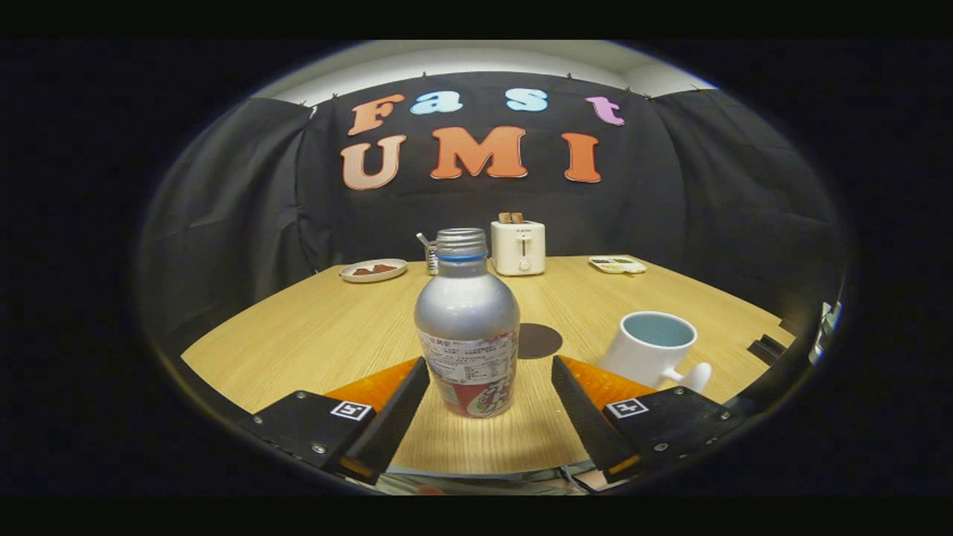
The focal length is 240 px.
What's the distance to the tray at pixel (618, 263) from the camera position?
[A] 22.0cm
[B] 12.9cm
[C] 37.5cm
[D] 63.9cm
[D] 63.9cm
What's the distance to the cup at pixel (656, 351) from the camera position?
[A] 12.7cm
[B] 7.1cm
[A] 12.7cm
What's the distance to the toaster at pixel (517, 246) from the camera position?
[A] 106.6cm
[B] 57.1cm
[B] 57.1cm
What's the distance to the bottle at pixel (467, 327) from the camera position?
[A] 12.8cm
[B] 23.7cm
[A] 12.8cm
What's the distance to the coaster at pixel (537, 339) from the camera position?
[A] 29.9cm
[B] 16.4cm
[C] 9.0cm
[A] 29.9cm
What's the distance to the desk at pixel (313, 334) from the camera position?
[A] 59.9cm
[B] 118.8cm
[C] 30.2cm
[C] 30.2cm
